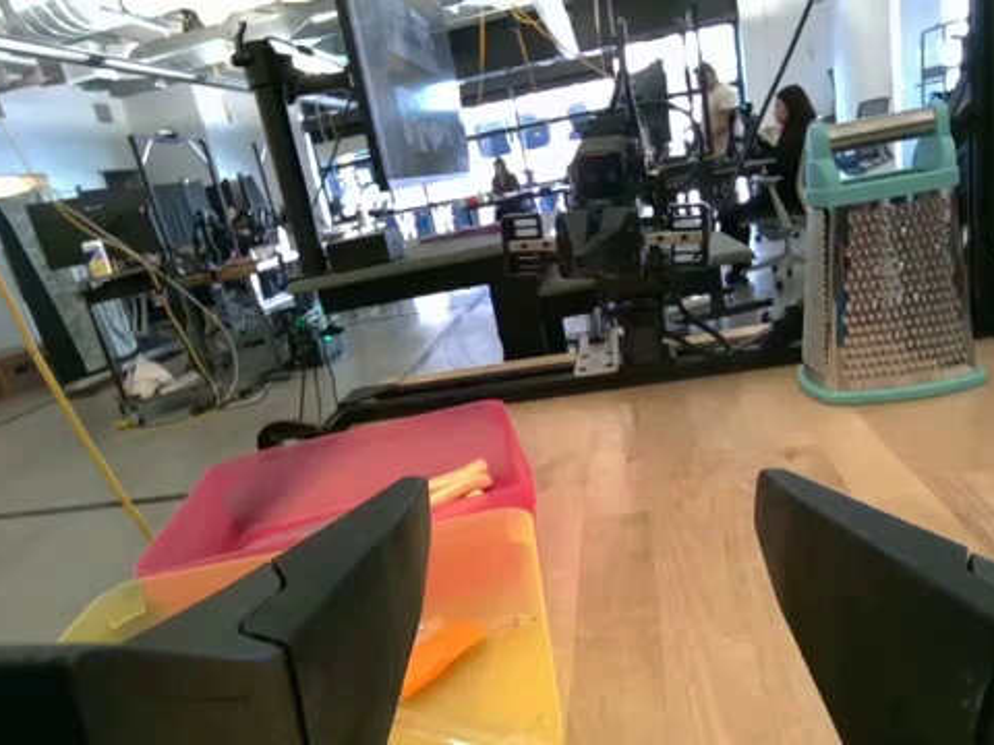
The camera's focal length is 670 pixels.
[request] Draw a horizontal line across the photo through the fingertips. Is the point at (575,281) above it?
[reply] Yes.
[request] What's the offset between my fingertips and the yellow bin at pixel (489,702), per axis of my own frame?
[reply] Move 2.9 cm to the left, 21.7 cm down and 16.8 cm forward.
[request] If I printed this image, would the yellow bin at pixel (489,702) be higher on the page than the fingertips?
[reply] No.
